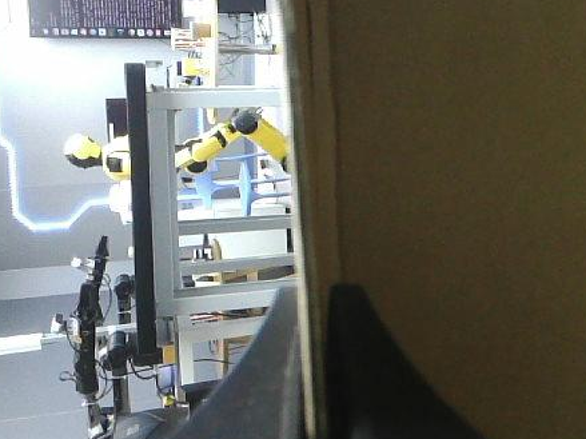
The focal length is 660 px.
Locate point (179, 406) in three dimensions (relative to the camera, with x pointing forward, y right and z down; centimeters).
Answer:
(149.1, -24.3, 40.1)

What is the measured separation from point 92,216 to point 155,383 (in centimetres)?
360.0

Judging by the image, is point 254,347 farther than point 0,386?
No

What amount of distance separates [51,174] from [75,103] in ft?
1.887

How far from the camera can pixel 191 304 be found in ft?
5.676

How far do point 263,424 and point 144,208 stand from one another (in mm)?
1593

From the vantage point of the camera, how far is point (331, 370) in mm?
97

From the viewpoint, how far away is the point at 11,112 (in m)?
5.008

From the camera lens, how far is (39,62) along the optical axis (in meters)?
4.960

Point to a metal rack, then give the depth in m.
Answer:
[163,207], 1.651 m

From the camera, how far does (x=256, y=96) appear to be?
174.3cm

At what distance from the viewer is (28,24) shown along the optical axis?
4876 mm

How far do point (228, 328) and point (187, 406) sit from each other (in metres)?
0.365

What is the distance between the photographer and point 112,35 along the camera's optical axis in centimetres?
500.3

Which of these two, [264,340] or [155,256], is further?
[155,256]

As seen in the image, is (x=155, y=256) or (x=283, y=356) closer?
(x=283, y=356)

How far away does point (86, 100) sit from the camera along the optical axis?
5094mm

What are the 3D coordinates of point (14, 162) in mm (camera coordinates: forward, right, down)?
(5091, -2099, -442)
